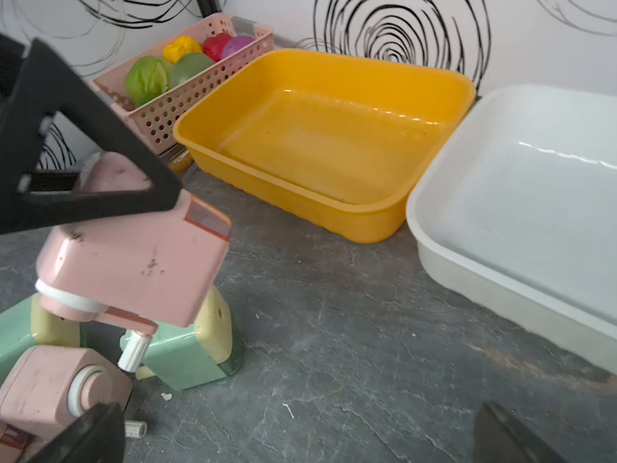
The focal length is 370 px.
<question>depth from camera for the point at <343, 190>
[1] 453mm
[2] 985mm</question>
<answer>1</answer>
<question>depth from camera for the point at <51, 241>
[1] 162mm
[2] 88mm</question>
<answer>1</answer>
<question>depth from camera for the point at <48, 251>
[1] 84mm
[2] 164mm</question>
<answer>2</answer>
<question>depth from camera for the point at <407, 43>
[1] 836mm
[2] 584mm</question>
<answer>2</answer>
